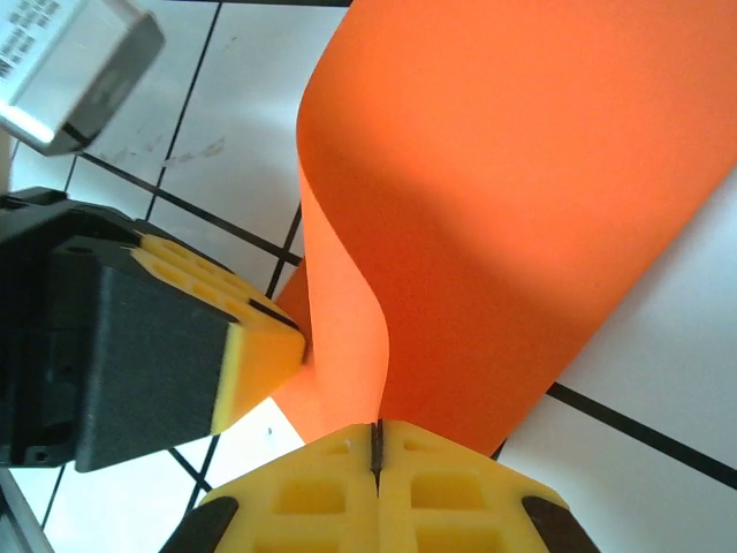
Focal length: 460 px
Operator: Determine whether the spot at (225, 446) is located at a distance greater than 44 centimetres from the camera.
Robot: no
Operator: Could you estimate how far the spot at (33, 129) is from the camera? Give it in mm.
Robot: 102 millimetres
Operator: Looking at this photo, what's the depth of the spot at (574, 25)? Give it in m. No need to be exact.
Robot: 0.12 metres
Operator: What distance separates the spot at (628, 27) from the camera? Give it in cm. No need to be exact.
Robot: 12 centimetres
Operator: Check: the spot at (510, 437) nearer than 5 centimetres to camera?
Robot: no
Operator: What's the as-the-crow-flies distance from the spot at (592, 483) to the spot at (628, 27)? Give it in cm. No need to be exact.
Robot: 12 centimetres
